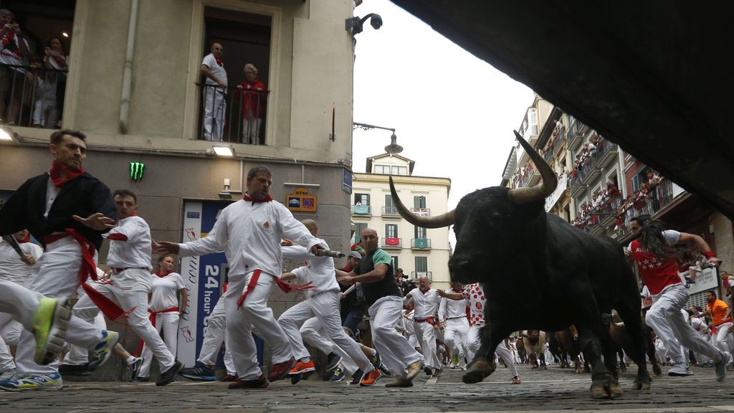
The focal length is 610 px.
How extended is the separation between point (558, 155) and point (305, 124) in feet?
129

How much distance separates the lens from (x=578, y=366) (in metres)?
13.8

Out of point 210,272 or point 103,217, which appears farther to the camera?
point 210,272

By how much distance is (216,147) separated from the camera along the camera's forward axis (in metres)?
11.8

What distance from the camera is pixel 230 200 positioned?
38.8 ft

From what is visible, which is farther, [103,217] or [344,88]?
[344,88]

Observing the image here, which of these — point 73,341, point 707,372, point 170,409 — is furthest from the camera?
point 707,372

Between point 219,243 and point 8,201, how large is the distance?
2058 millimetres

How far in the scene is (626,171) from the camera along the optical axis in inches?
1318

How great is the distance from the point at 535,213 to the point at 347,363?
14.3 ft

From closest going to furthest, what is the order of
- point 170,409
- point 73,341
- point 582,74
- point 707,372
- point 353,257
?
point 582,74
point 170,409
point 73,341
point 353,257
point 707,372

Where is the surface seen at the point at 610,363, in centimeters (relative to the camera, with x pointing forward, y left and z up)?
(522, -209, -135)

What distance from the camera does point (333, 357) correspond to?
9648 mm

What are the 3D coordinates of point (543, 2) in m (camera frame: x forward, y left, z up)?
(1.24, -0.36, 0.42)

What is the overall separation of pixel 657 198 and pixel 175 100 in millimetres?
22961

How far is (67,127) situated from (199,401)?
30.0 ft

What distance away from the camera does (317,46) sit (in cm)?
1331

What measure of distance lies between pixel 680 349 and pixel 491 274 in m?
5.80

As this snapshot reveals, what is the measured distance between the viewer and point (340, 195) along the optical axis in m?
12.4

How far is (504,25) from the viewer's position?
48.2 inches

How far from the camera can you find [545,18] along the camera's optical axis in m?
1.25

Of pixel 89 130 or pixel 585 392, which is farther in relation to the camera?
pixel 89 130

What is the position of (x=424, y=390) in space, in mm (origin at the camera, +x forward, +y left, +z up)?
(6230, -592, -1886)
